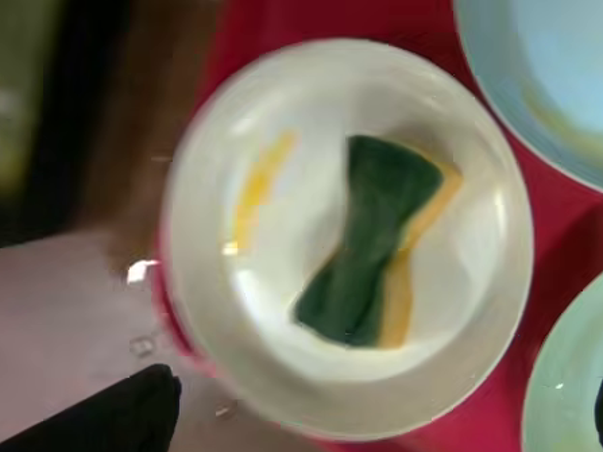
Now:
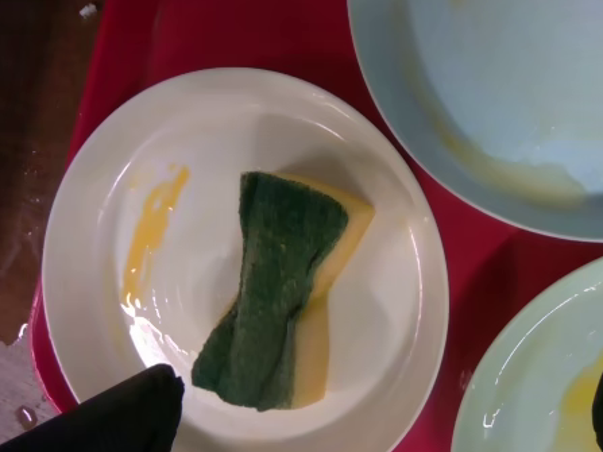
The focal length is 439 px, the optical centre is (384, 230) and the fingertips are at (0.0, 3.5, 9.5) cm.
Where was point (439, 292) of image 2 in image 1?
[521, 252]
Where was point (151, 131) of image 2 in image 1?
[265, 98]
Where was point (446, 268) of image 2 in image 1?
[532, 229]
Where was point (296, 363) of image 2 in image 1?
[383, 309]
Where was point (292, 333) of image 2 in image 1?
[381, 281]
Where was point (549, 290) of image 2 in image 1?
out of view
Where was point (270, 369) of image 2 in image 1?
[362, 310]
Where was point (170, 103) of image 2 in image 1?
[282, 73]
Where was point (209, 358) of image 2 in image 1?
[308, 297]
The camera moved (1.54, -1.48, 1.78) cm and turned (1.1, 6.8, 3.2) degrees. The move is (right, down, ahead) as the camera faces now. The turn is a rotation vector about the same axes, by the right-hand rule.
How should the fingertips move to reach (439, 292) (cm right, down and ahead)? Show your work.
Same point in image 1: (521, 252)
Lens distortion: small
Without the rotation = (521, 252) rotated by (-1.1, -6.8, -3.2) degrees = (467, 254)
Shift in y = 254 − 292 = -38 px
Pixels from centre = 254 − 230 = 24 px
Depth = (focal length × move down − pixels from centre × move ahead) ÷ shift = (439 × (-1.48) − 24 × 1.78) ÷ (-38) = (-649.72 − 42.72) ÷ (-38) = -692.44 ÷ (-38) = 18.2 cm
Right of the camera = (x − centre x) × depth ÷ focal length = (439 − 384) × 18.2 ÷ 439 = 2.3 cm
Down from the camera = (y − centre y) × depth ÷ focal length = (292 − 230) × 18.2 ÷ 439 = 2.6 cm
From the fingertips = (right, down, depth) − fingertips = (2.3, 2.6, 18.2) − (0.0, 3.5, 9.5) = (2.3, -0.9, 8.7) cm
Is that point where the fingertips would close? no
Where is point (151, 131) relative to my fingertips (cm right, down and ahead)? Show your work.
Same point in image 1: (265, 98)
Lens distortion: small
Without the rotation = (265, 98) rotated by (-1.1, -6.8, -3.2) degrees = (200, 110)
Shift in x = 200 − 151 = 49 px
Pixels from centre = 200 − 384 = -184 px
Depth = (focal length × move right − pixels from centre × move ahead) ÷ shift = (439 × 1.54 − (-184) × 1.78) ÷ 49 = (676.06 − (-327.52)) ÷ 49 = 1003.58 ÷ 49 = 20.5 cm
Right of the camera = (x − centre x) × depth ÷ focal length = (151 − 384) × 20.5 ÷ 439 = -10.9 cm
Down from the camera = (y − centre y) × depth ÷ focal length = (131 − 230) × 20.5 ÷ 439 = -4.6 cm
From the fingertips = (right, down, depth) − fingertips = (-10.9, -4.6, 20.5) − (0.0, 3.5, 9.5) = (-10.9, -8.1, 11.0) cm
Is that point where the fingertips would close? no
